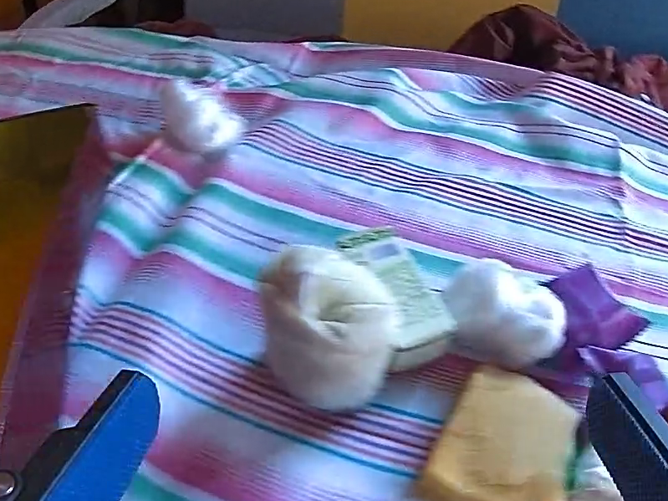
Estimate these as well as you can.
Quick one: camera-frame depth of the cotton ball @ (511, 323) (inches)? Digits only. 9.1
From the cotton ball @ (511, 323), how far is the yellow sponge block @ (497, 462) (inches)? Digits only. 2.8
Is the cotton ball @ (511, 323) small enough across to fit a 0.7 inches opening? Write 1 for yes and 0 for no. 0
